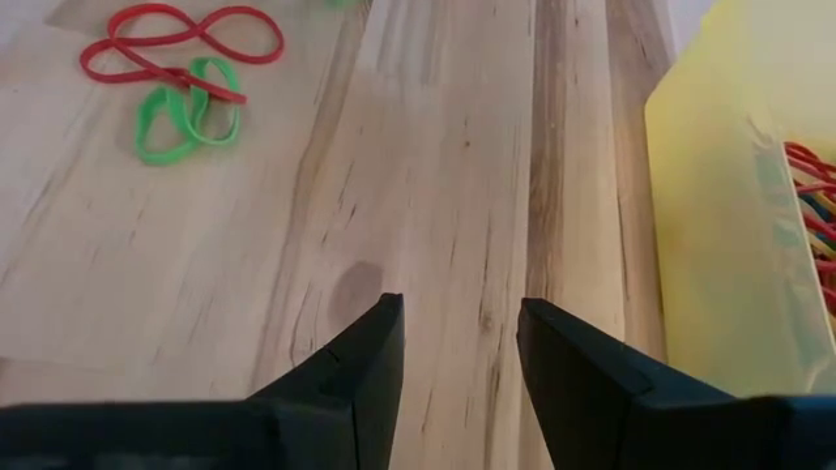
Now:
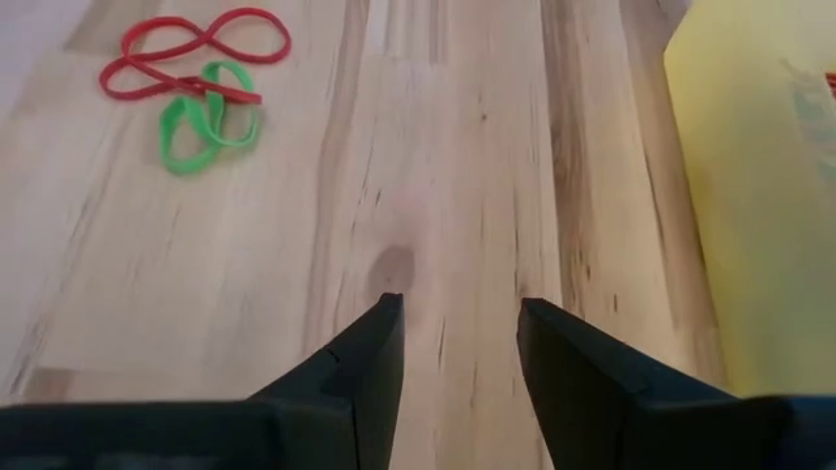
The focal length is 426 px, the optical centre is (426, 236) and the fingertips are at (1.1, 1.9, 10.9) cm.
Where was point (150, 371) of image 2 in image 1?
[96, 367]
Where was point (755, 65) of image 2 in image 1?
[725, 125]
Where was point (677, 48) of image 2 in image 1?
[657, 101]
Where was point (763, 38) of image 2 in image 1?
[734, 100]
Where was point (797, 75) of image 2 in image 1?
[760, 136]
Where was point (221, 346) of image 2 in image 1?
[173, 348]
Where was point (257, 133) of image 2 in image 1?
[237, 133]
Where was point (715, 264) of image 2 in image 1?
[673, 314]
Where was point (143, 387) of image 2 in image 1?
[85, 383]
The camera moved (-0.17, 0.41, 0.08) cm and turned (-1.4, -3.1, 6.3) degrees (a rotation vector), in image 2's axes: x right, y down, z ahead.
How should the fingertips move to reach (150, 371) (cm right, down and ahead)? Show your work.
In image 1: (96, 367)
Lens distortion: small
Corrected for the turn = (96, 367) rotated by (1.4, 3.1, -6.3) degrees = (149, 383)
Shift in y = 383 - 371 = 12 px
Pixels from centre = 383 - 236 = 147 px
Depth = (focal length × move down - pixels from centre × move ahead) / shift = (426 × 0.41 - 147 × 0.08) / 12 = (174.66 - 11.76) / 12 = 162.9 / 12 = 13.6 cm
Right of the camera = (x - centre x) × depth / focal length = (150 - 426) × 13.6 / 426 = -8.8 cm
Down from the camera = (y - centre y) × depth / focal length = (371 - 236) × 13.6 / 426 = 4.3 cm
From the fingertips = (right, down, depth) - fingertips = (-8.8, 4.3, 13.6) - (1.1, 1.9, 10.9) = (-9.9, 2.4, 2.7) cm
If I closed now, would that point be between the fingertips? no
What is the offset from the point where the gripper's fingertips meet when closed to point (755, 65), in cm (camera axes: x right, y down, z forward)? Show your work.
In image 1: (725, 125)
Lens distortion: small
Corrected for the turn = (725, 125) rotated by (1.4, 3.1, -6.3) degrees = (748, 74)
Shift in y = 74 - 65 = 9 px, too small to triangulate
Depth ≈ 15.1 cm
Right of the camera = (x - centre x) × depth / focal length = (755 - 426) × 15.1 / 426 = 11.7 cm
Down from the camera = (y - centre y) × depth / focal length = (65 - 236) × 15.1 / 426 = -6.1 cm
From the fingertips = (right, down, depth) - fingertips = (11.7, -6.1, 15.1) - (1.1, 1.9, 10.9) = (10.6, -8.0, 4.2) cm
If I closed now, would that point be between the fingertips? no
